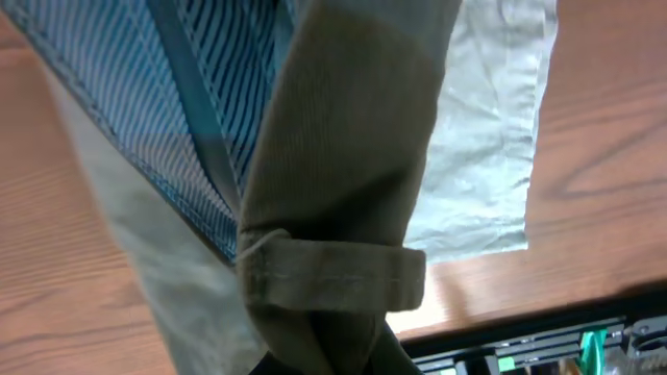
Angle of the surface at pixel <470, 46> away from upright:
90°
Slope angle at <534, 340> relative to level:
6°
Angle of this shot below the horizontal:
58°
